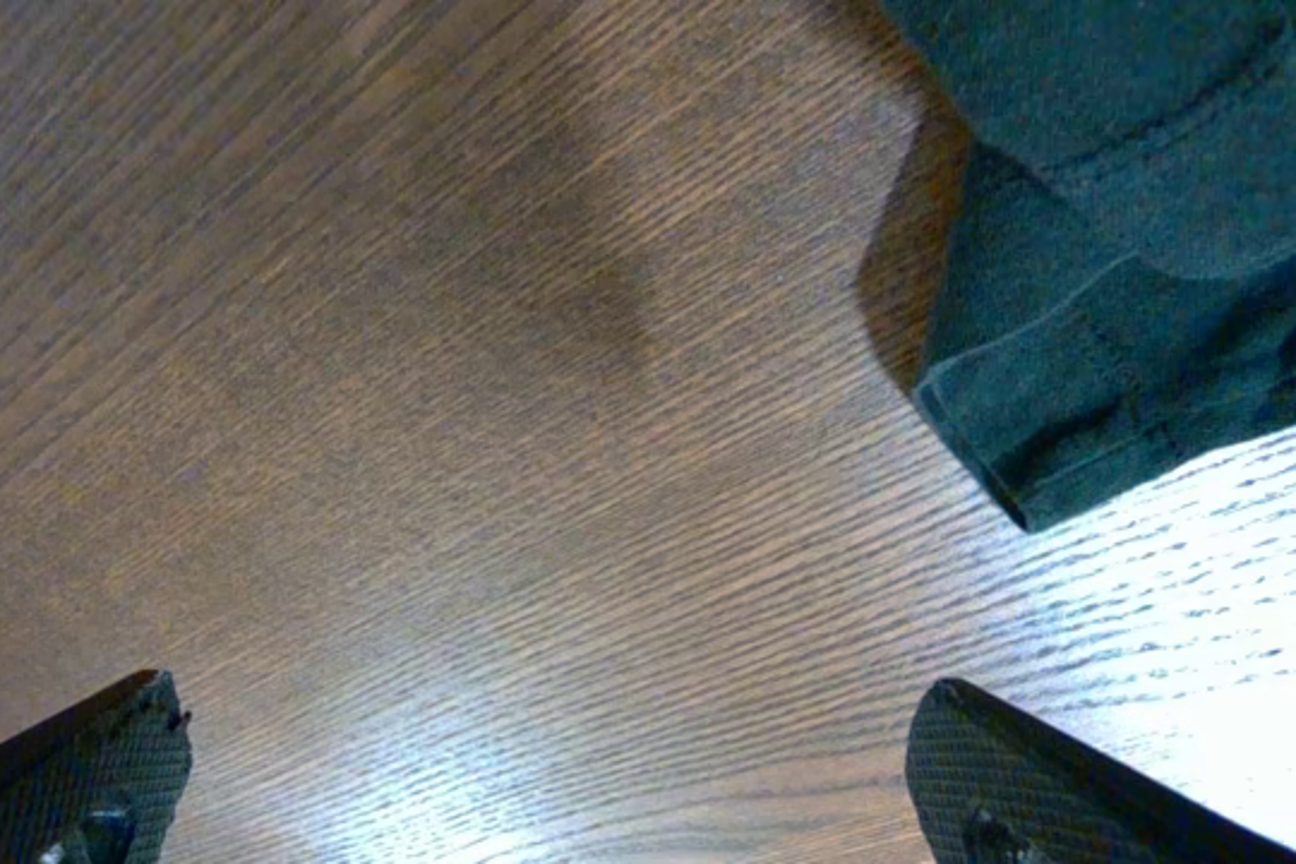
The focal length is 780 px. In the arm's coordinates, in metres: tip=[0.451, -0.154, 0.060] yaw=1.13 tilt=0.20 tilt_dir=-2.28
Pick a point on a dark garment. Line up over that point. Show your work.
Dark garment: pixel (1131, 219)
Spot straight below the gripper: (610, 487)
Offset right in the image ≈ 0.067 m
Offset up in the image ≈ 0.056 m
Image right, in the arm's axes = (cos(yaw), sin(yaw)) = (cos(1.13), sin(1.13)) = (0.427, 0.904)
Image up, in the arm's axes = (-sin(yaw), cos(yaw)) = (-0.904, 0.427)
Move = offset right · image right + offset up · image up = 0.067 · (0.427, 0.904) + 0.056 · (-0.904, 0.427) = (-0.022, 0.084) m
New position = tip + move = (0.451, -0.154) + (-0.022, 0.084) = (0.429, -0.070) m
Length of the move = √((-0.022)² + 0.084²) = 0.087 m
Already lined up (within 0.02 m)? 0.087 ≥ 0.02, so no
